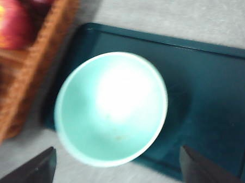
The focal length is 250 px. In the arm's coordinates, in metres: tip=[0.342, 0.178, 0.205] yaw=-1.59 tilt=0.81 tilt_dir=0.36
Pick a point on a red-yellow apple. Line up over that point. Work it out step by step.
Red-yellow apple: pixel (1, 20)
Spot straight below the gripper: (172, 174)
Offset right in the picture ~ -0.191 m
Offset up in the picture ~ 0.185 m
Picture right, in the arm's axes = (cos(yaw), sin(yaw)) = (cos(-1.59), sin(-1.59)) = (-0.019, -1.000)
Picture up, in the arm's axes = (-sin(yaw), cos(yaw)) = (1.000, -0.019)
Move = offset right * picture right + offset up * picture up = -0.191 * (-0.019, -1.000) + 0.185 * (1.000, -0.019) = (0.189, 0.187) m
New position = tip + move = (0.342, 0.178) + (0.189, 0.187) = (0.531, 0.365) m
Distance to move = sqrt(0.189**2 + 0.187**2) = 0.266 m
Lined up to begin with (within 0.02 m)? 0.266 >= 0.02, so no
